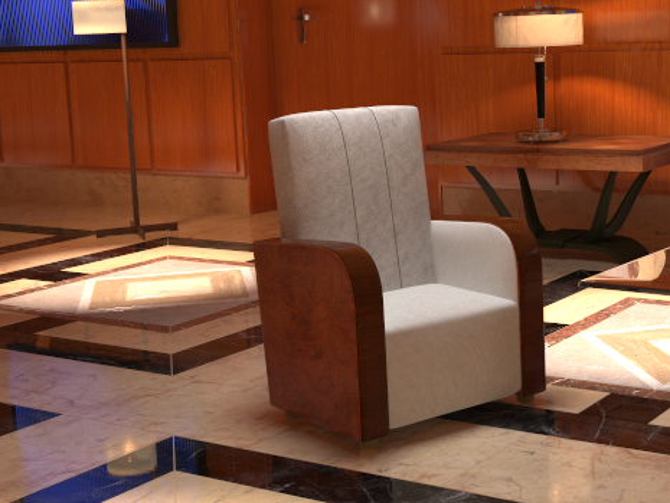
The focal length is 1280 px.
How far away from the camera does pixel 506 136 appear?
6889 millimetres

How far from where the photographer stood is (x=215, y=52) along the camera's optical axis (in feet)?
28.1

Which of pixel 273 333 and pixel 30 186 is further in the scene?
pixel 30 186

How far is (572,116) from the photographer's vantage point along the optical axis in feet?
23.0

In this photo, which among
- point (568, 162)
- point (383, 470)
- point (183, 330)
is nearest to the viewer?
point (383, 470)

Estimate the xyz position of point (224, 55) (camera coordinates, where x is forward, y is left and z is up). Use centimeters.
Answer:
(853, 73, 130)

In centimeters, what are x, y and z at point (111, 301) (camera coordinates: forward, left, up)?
(610, 103, -23)

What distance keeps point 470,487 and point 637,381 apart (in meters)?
1.11

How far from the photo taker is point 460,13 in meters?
7.34

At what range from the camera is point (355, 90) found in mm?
8362

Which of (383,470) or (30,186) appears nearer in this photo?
(383,470)

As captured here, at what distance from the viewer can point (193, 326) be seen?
5.51m

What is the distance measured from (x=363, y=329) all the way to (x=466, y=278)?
2.11ft

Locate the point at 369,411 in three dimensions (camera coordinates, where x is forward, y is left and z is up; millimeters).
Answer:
(3734, -102, -462)

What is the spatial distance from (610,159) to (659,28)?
3.51 ft

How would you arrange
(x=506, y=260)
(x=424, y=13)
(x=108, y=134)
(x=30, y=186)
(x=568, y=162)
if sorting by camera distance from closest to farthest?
(x=506, y=260) < (x=568, y=162) < (x=424, y=13) < (x=108, y=134) < (x=30, y=186)

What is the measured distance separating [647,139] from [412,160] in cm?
250

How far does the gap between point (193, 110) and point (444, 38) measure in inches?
82.0

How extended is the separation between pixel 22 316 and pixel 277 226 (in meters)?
2.44

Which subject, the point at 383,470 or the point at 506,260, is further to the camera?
the point at 506,260

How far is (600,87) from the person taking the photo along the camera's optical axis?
6.88m

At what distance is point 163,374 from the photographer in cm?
478

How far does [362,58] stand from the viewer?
8.28 meters
